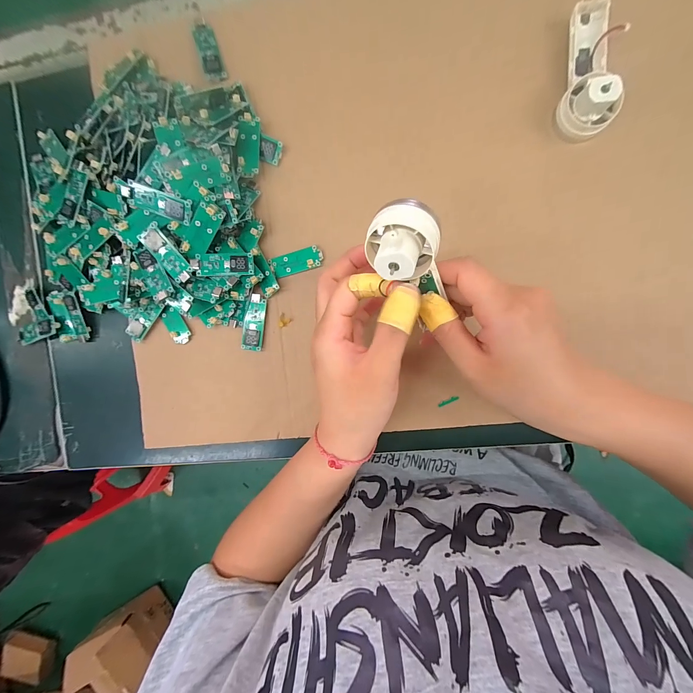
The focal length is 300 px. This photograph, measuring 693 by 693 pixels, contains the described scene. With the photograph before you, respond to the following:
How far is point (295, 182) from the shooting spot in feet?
0.898

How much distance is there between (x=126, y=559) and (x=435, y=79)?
161.0cm

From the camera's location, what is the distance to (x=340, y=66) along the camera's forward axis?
10.33 inches

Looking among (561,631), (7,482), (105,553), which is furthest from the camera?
(105,553)

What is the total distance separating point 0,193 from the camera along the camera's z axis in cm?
31.0

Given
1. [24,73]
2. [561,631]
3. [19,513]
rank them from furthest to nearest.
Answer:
1. [19,513]
2. [24,73]
3. [561,631]

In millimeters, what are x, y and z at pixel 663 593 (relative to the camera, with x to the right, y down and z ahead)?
(164, 128, 156)

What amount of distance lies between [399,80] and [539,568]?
37.2cm

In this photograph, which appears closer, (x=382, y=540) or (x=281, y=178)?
(x=382, y=540)

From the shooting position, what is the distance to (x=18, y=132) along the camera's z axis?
1.003ft

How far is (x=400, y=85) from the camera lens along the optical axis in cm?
25.8

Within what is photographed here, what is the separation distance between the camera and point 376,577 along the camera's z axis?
0.183m

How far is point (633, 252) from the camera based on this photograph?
247 mm

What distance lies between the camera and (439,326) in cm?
18.4

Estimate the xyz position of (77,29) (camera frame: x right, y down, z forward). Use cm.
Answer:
(-25.8, -30.4, 29.0)

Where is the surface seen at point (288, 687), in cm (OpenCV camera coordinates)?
(-2.9, 16.8, 14.9)

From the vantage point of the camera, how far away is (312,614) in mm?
172

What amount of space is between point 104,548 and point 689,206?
1671 mm

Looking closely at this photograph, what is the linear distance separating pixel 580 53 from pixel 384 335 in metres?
0.283

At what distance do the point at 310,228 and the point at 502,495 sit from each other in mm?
278

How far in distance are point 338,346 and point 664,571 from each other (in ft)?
0.744

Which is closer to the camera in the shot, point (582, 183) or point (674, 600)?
point (674, 600)

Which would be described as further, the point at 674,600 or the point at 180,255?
the point at 180,255
